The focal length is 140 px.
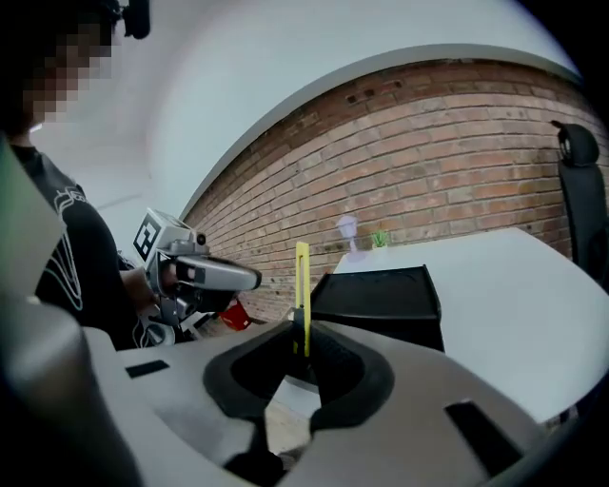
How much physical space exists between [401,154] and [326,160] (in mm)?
287

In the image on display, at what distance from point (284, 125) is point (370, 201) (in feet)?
1.701

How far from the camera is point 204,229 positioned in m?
1.246

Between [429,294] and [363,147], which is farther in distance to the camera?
[363,147]

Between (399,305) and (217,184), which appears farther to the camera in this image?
(217,184)

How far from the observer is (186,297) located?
0.514 ft

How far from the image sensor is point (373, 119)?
0.395m

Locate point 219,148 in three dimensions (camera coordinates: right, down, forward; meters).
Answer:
(-0.443, -0.502, 0.589)

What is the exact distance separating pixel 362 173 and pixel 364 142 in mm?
121

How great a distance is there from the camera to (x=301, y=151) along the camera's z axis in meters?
0.569

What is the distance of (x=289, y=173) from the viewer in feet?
2.087

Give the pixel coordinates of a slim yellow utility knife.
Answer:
(301, 284)

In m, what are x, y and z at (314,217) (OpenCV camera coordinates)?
(0.041, -0.137, 0.667)

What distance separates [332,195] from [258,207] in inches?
17.68

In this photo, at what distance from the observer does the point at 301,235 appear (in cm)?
74.1

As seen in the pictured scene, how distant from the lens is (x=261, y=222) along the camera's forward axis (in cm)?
83.7

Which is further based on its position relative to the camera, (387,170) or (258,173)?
(258,173)

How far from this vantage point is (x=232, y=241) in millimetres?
1058
